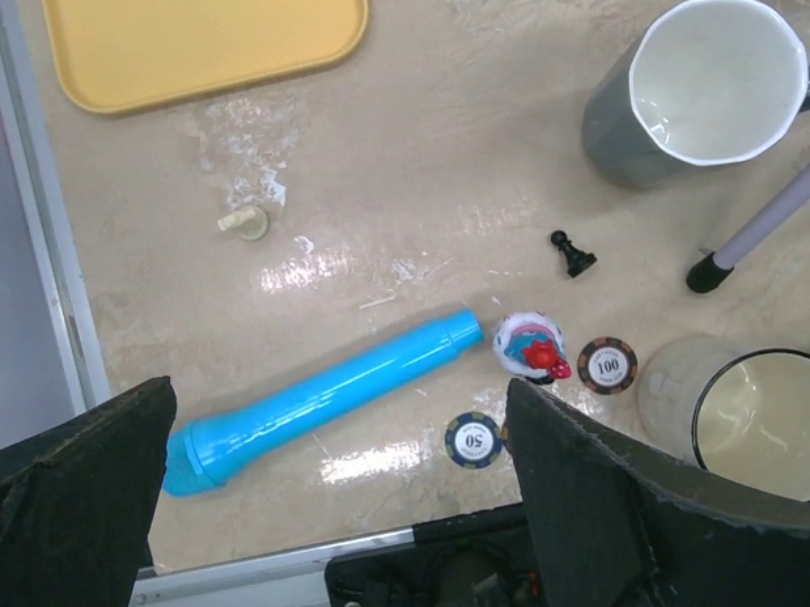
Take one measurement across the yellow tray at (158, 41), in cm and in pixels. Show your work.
True size ≈ 21.4 cm
Edges: (52, 46), (355, 46)
Size in pixels = 355 - 52 = 303 px
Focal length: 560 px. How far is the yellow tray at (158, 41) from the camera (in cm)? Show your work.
Distance = focal length · true size / size in pixels = 560 · 21.4 / 303 = 39.6 cm
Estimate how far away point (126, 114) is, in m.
0.400
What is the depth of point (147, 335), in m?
0.405
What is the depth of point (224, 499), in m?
0.406
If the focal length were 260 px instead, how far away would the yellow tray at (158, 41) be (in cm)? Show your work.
Distance = focal length · true size / size in pixels = 260 · 21.4 / 303 = 18.4 cm
